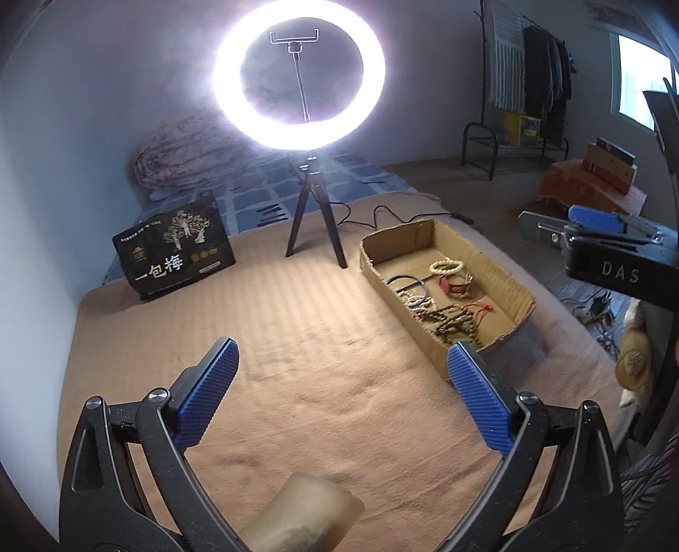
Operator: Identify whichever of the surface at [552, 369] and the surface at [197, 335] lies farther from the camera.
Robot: surface at [197, 335]
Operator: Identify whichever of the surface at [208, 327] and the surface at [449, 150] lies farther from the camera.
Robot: surface at [449, 150]
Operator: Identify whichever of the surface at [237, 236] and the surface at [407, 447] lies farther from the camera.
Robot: surface at [237, 236]
